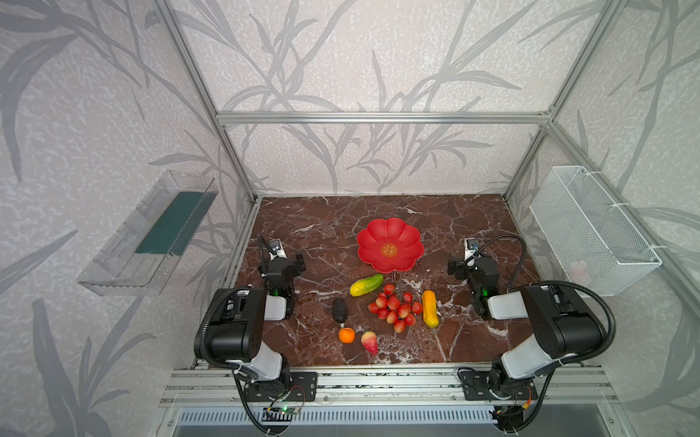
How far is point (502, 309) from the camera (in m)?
0.65
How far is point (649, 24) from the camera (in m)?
0.65
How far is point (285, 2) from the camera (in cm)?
72.6
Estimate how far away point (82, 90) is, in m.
0.53
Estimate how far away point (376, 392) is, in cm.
74.9
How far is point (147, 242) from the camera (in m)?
0.67
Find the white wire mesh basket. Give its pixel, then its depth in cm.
(588, 255), 80.2 cm
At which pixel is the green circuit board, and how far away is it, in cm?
(284, 410), 72.2 cm
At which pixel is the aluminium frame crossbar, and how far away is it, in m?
(519, 117), 0.961 m
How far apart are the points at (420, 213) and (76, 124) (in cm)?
103.9
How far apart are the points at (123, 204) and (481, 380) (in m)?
1.03
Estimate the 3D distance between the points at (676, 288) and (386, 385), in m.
0.71
